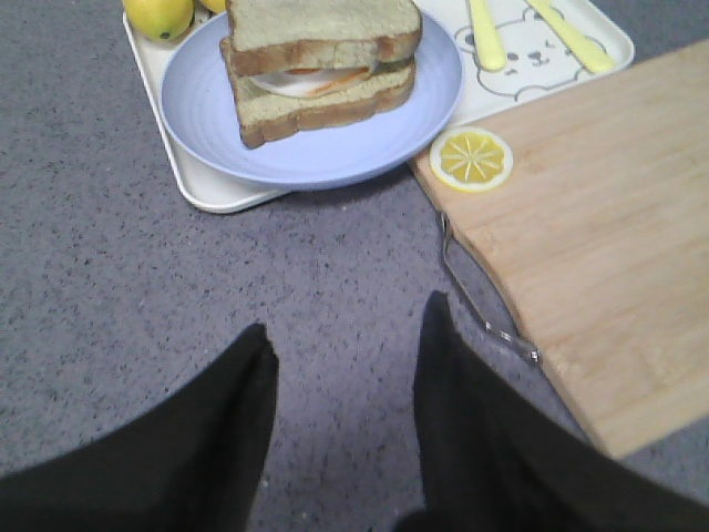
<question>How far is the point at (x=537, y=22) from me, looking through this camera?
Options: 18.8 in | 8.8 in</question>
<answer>18.8 in</answer>
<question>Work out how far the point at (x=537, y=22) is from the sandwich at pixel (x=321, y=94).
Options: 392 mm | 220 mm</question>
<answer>220 mm</answer>
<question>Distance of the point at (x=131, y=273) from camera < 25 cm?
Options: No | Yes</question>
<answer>No</answer>
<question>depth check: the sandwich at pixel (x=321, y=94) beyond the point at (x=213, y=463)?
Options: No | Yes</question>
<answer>Yes</answer>
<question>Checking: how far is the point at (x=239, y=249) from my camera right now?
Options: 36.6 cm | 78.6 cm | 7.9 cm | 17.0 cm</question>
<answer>36.6 cm</answer>
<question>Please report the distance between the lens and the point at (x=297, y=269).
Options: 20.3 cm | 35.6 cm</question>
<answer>35.6 cm</answer>
